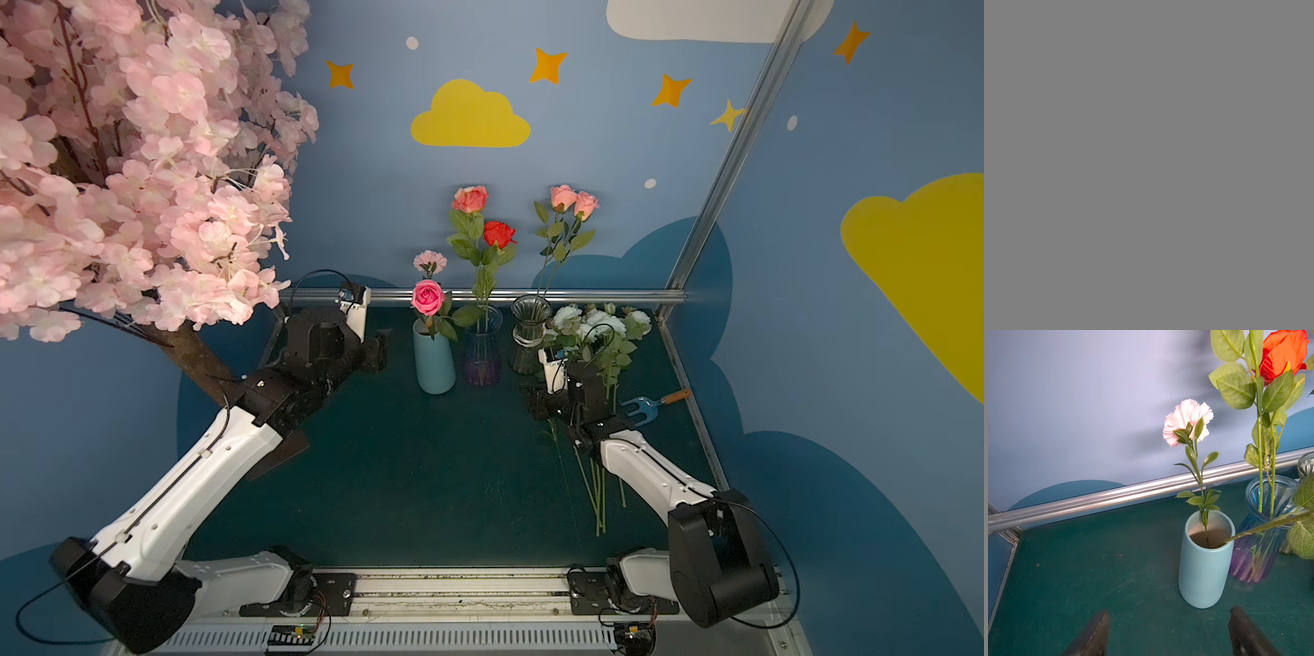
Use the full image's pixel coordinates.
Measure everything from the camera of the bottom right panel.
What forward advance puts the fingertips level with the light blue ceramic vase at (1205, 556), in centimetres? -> 15 centimetres.
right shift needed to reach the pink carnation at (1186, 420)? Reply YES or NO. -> YES
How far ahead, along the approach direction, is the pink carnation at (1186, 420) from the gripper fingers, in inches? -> Something like 8 inches.
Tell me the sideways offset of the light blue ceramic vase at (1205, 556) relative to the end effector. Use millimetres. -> Maybe 55 millimetres right.
